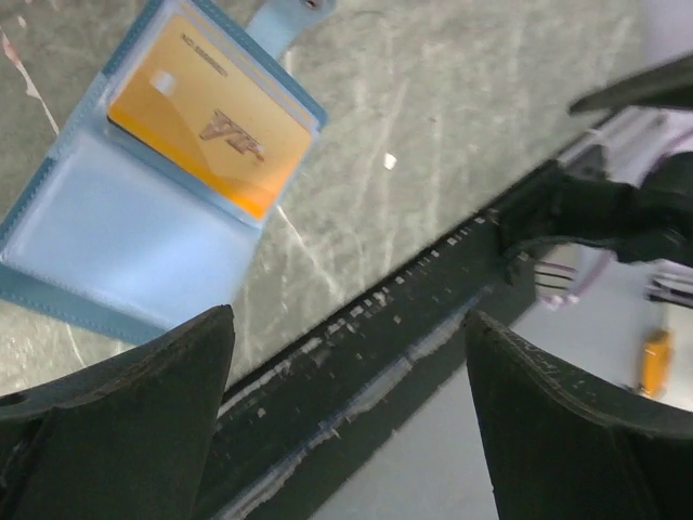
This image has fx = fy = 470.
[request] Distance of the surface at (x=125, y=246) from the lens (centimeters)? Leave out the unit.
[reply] 20.4
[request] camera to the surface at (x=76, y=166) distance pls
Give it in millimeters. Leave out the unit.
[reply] 191
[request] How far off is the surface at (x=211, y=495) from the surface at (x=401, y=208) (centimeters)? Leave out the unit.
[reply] 21.6
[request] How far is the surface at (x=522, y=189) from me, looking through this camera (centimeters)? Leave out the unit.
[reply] 41.8
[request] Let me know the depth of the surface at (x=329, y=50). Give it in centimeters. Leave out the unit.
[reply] 27.0
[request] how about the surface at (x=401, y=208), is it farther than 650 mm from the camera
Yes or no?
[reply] No
